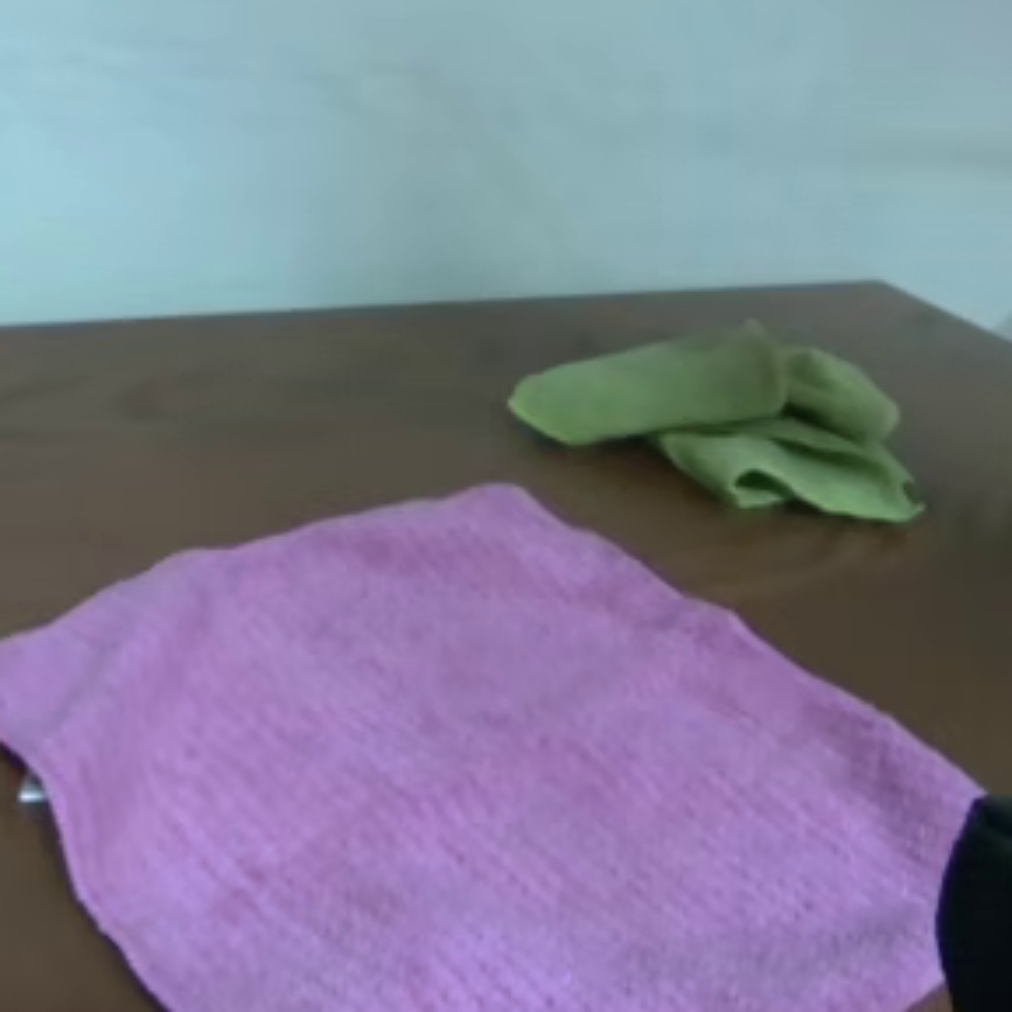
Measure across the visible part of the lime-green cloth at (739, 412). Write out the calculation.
Physical size ≈ 20.5 cm
Endpoints: (593, 360), (909, 473)
Size in the image = √((909 − 593)² + (473 − 360)²) = 336 px
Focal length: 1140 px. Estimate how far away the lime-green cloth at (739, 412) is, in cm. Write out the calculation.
Distance = focal length × physical size ÷ size in the image = 1140 × 20.5 ÷ 336 = 69.6 cm
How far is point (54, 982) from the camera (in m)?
0.299
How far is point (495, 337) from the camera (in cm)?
76.8
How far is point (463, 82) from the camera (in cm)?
75.0
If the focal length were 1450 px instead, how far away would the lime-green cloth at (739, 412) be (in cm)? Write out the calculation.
Distance = focal length × physical size ÷ size in the image = 1450 × 20.5 ÷ 336 = 88.5 cm
